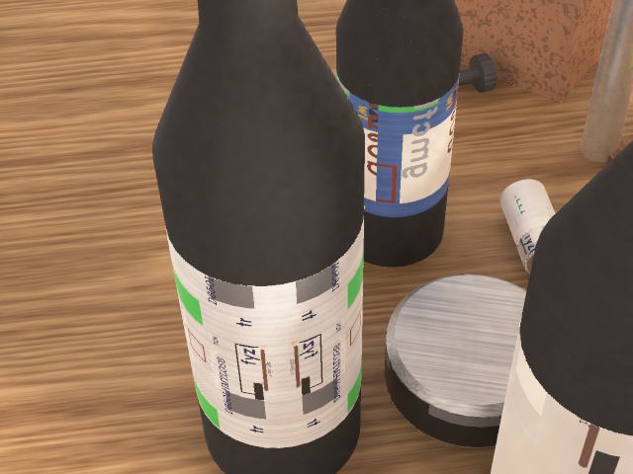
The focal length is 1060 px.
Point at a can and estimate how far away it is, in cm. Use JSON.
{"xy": [454, 356], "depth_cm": 49.7}
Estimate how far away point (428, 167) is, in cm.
53.1
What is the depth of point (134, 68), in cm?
70.3
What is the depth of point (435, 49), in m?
0.479
